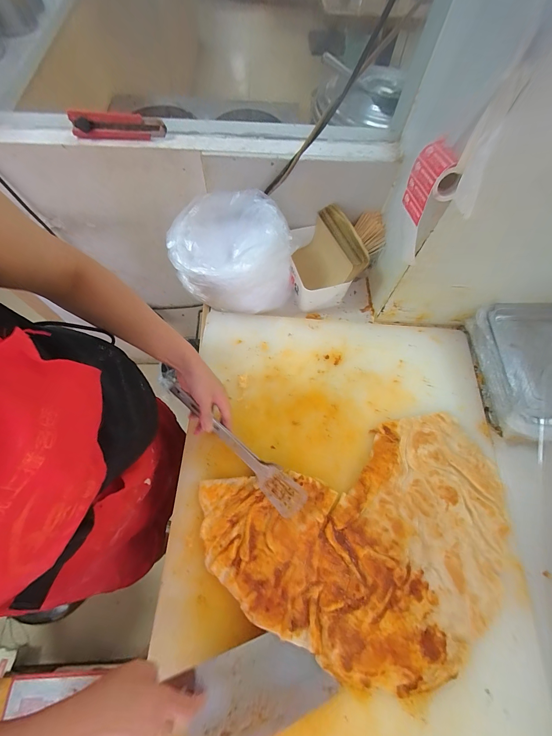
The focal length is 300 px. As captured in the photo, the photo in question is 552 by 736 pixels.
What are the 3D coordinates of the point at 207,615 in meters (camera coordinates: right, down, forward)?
(-0.105, 0.380, 0.455)

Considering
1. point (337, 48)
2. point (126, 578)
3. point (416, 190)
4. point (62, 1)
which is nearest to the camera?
point (416, 190)

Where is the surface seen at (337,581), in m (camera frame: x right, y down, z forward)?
(0.097, 0.337, 0.468)

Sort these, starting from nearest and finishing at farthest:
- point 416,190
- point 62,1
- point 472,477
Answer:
point 416,190
point 472,477
point 62,1

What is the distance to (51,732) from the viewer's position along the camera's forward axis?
0.279 m

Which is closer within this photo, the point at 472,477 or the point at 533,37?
the point at 533,37

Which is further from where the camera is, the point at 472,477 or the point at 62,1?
the point at 62,1

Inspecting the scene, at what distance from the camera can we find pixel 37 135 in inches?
21.69

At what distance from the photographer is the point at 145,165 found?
0.583 metres

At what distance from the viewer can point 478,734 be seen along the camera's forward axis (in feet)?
1.342

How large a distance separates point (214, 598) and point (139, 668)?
0.129 metres

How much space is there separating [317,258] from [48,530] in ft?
2.202

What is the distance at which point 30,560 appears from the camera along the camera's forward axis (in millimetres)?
245

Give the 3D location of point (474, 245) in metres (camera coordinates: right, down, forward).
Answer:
(0.309, -0.191, 0.462)

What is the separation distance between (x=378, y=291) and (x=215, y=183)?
0.408 m

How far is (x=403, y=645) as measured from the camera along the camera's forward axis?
1.454 feet

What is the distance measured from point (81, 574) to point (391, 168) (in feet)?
2.775

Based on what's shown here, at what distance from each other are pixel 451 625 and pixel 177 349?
601 millimetres

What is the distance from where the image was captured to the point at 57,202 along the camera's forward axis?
2.129 feet

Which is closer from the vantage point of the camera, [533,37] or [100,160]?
[533,37]

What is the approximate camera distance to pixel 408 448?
1.811ft

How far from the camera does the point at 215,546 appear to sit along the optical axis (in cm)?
48.3

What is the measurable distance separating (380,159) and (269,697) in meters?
0.884
